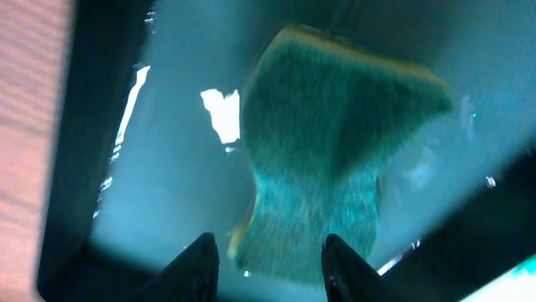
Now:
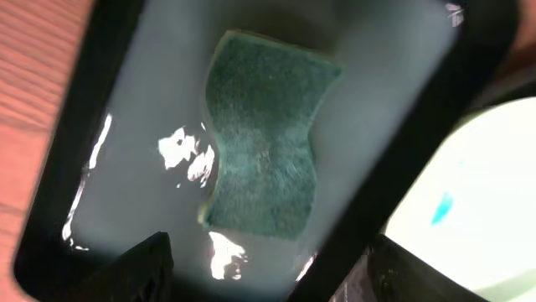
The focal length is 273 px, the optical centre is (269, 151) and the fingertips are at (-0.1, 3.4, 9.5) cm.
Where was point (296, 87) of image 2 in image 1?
[375, 125]
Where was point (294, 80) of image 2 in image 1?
[373, 116]
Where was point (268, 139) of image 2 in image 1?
[323, 187]
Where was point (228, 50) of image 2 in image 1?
[278, 69]
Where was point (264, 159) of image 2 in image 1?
[314, 208]
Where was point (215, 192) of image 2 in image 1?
[250, 229]
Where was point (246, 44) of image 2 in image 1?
[307, 64]
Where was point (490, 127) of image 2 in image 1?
out of view
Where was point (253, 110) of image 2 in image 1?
[307, 151]
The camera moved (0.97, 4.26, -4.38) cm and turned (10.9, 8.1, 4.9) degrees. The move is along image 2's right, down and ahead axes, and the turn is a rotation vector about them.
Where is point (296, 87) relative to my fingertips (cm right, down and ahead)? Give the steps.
Match in image 1: (375, 125)
Lens distortion: small
Corrected for the turn = (375, 125) rotated by (-10.9, -8.1, -4.9) degrees = (332, 170)
Shift in y = 170 - 87 = 83 px
Pixels from centre = 170 - 151 = 19 px
Depth = (focal length · move down - pixels from centre · move ahead) / shift = (273 · 4.26 - 19 · (-4.38)) / 83 = (1162.98 - (-83.22)) / 83 = 1246.2 / 83 = 15.0 cm
Right of the camera = (x - centre x) · depth / focal length = (296 - 269) · 15.0 / 273 = 1.5 cm
Down from the camera = (y - centre y) · depth / focal length = (87 - 151) · 15.0 / 273 = -3.5 cm
From the fingertips = (right, down, depth) - fingertips = (1.5, -3.5, 15.0) - (-0.1, 3.4, 9.5) = (1.6, -6.9, 5.5) cm
Between the fingers? no
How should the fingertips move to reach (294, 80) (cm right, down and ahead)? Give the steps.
Match in image 1: (373, 116)
Lens distortion: small
Corrected for the turn = (373, 116) rotated by (-10.9, -8.1, -4.9) degrees = (329, 162)
Shift in y = 162 - 80 = 82 px
Pixels from centre = 162 - 151 = 11 px
Depth = (focal length · move down - pixels from centre · move ahead) / shift = (273 · 4.26 - 11 · (-4.38)) / 82 = (1162.98 - (-48.18)) / 82 = 1211.16 / 82 = 14.8 cm
Right of the camera = (x - centre x) · depth / focal length = (294 - 269) · 14.8 / 273 = 1.4 cm
Down from the camera = (y - centre y) · depth / focal length = (80 - 151) · 14.8 / 273 = -3.8 cm
From the fingertips = (right, down, depth) - fingertips = (1.4, -3.8, 14.8) - (-0.1, 3.4, 9.5) = (1.5, -7.2, 5.3) cm
Between the fingers? no
